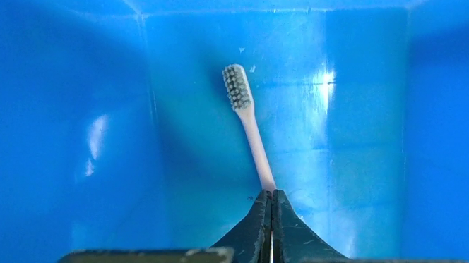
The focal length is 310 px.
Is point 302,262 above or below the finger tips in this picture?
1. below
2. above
1.
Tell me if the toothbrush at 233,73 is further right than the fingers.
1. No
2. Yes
1.
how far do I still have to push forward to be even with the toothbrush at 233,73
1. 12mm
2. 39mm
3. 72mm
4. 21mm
2.
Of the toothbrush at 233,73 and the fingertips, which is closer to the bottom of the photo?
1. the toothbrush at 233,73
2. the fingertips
2.
